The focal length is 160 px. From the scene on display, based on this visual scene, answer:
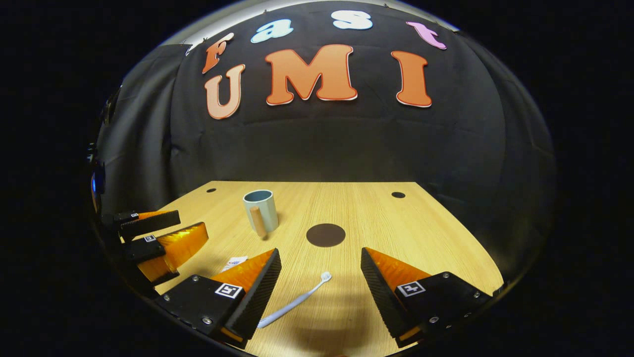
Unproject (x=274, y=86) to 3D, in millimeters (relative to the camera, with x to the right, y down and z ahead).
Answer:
(-177, -442, 507)

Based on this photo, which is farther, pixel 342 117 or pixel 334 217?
pixel 342 117

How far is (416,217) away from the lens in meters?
0.360

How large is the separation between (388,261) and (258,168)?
0.676 m

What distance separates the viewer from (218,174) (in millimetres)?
725

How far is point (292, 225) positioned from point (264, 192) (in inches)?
4.41

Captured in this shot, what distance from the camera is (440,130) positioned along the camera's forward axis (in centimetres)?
47.5

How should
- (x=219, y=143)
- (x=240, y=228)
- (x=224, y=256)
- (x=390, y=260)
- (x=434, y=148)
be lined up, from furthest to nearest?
(x=219, y=143), (x=434, y=148), (x=240, y=228), (x=224, y=256), (x=390, y=260)

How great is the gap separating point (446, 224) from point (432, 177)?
0.346 metres

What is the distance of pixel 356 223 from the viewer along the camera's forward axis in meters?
0.365

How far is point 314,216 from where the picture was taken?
403mm

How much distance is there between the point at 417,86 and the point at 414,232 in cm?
59.5

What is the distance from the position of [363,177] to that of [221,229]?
1.799 ft

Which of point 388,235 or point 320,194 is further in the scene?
point 320,194

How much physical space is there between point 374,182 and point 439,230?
370 mm

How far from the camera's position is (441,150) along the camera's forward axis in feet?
1.683

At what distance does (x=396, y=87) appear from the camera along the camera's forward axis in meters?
0.438

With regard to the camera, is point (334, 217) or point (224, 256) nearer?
point (224, 256)

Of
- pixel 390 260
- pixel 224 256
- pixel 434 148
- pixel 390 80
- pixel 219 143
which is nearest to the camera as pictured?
pixel 390 260

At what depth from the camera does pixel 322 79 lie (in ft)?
1.558

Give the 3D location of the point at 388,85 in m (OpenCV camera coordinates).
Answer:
(0.260, -0.412, 0.443)

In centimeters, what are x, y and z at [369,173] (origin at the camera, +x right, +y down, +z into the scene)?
(20.5, -4.1, 61.7)

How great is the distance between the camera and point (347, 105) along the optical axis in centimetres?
51.1
